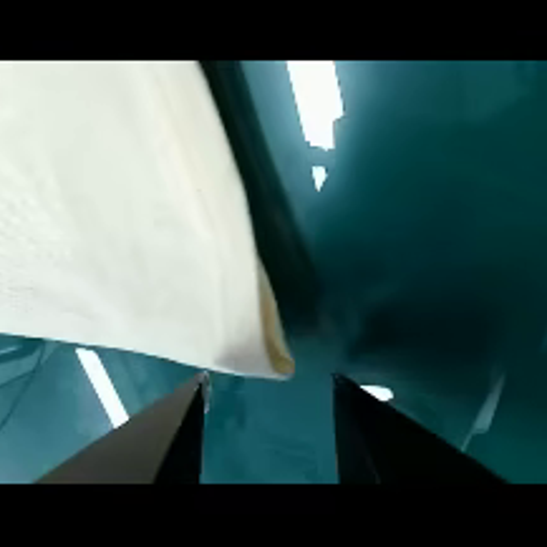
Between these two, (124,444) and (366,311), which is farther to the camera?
(366,311)

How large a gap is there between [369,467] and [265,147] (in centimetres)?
8.1

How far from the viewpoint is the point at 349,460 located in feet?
0.477

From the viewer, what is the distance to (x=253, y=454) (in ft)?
0.719

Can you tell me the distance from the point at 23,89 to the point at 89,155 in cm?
2.4

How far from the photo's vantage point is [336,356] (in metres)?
0.177

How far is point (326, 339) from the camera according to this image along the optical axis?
0.175 metres

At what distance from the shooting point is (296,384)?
0.194 m

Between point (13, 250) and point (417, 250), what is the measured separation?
128 mm

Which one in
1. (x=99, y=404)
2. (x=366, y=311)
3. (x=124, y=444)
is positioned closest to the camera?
(x=124, y=444)

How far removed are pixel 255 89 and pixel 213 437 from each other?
0.447 feet

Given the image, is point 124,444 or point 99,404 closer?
point 124,444

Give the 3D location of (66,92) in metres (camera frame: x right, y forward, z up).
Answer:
(-0.054, 0.151, 0.048)

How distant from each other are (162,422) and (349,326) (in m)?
0.065

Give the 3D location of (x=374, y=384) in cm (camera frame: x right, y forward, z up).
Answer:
(3.1, 17.7, -3.4)

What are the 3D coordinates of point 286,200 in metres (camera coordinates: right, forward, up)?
(0.003, 0.154, 0.019)

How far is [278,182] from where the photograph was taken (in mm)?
153

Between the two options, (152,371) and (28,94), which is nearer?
(28,94)

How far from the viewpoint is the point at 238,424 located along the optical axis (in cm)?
21.4

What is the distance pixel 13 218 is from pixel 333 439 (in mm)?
129

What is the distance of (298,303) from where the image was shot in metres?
0.171

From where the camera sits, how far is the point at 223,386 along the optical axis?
0.680ft

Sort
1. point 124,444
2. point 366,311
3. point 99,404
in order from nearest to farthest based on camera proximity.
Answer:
point 124,444 → point 366,311 → point 99,404
